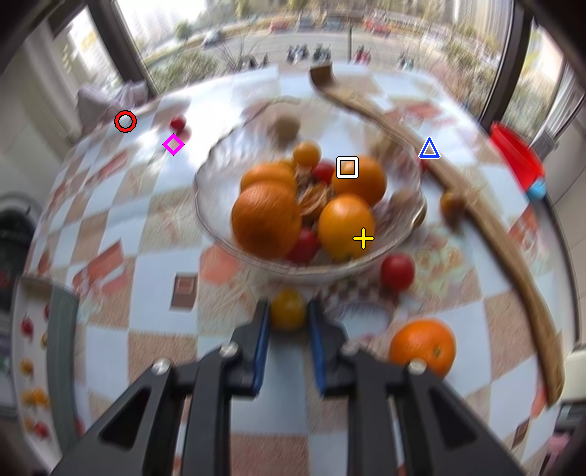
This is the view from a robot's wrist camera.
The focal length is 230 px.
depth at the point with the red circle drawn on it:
27.9 centimeters
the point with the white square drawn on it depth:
12.7 centimeters
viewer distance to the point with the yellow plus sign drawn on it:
11.1 centimeters
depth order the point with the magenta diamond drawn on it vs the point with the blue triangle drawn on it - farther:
The point with the magenta diamond drawn on it
